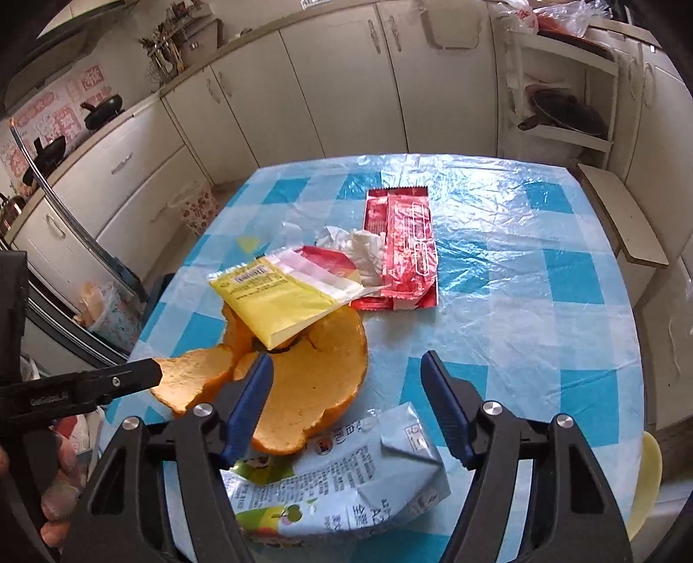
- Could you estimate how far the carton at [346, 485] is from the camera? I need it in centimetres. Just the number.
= 10
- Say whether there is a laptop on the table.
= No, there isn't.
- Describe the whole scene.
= A table with a blue and white checked cover stands in a kitchen, with orange peel, used wrappers and a crumpled carton on it. Pale cabinets line the walls behind it, and several dark pans sit on the counter and a shelf. Black gripper fingers reach in from the bottom of the view.
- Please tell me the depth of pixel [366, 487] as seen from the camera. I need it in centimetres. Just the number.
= 9
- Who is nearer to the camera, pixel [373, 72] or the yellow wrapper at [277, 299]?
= yellow wrapper at [277, 299]
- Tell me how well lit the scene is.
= Bright and evenly lit
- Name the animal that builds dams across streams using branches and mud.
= Beavers build dams across streams using branches and mud.
